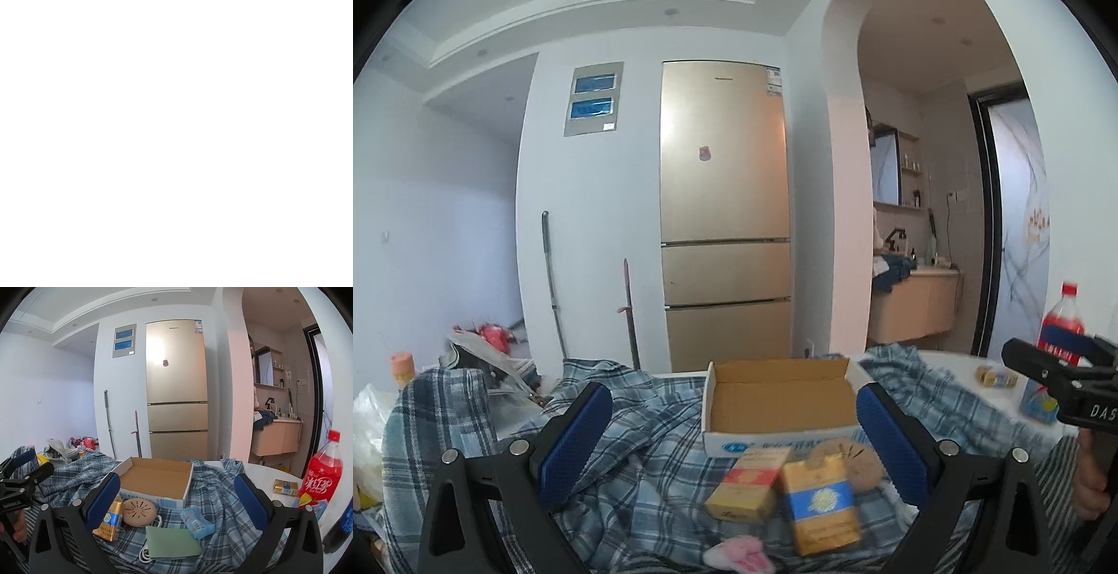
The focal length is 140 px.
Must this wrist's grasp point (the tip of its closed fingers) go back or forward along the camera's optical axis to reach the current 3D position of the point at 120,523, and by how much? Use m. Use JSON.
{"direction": "forward", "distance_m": 0.080}

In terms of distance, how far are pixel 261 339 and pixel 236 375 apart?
110.7cm

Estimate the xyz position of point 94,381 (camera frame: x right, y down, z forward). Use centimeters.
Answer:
(-117.3, -77.0, 158.6)

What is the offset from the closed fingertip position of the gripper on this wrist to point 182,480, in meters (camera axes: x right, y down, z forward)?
(0.018, 0.109, 0.283)

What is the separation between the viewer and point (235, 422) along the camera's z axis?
1.227 meters

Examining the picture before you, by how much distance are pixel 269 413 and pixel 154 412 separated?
1157mm

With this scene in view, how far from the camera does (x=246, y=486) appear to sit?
0.083m

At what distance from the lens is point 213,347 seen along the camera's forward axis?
1459 mm

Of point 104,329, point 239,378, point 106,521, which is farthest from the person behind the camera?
point 104,329

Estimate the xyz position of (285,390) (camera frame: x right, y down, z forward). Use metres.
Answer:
(1.656, -0.670, 1.471)

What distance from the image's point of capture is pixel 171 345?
1.009 metres

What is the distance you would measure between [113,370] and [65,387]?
1752 millimetres

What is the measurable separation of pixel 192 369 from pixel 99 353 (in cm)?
145.6

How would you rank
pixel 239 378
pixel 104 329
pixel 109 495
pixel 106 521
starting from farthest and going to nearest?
pixel 104 329 → pixel 239 378 → pixel 106 521 → pixel 109 495

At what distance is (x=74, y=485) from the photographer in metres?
0.314

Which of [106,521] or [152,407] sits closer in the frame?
[106,521]

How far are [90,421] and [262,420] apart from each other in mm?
3734

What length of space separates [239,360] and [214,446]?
1.134 m

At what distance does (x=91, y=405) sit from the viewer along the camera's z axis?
3104 millimetres

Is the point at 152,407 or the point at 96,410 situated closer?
the point at 152,407

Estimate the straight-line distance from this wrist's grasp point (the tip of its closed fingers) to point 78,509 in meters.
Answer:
0.095

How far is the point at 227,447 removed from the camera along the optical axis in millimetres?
1374

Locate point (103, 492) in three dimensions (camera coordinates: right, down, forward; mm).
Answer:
(-50, 40, 77)

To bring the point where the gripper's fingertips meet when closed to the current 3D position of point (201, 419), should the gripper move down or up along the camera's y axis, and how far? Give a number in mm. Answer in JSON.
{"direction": "up", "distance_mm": 168}

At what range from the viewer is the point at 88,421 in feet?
10.020

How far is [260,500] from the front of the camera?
0.215 ft
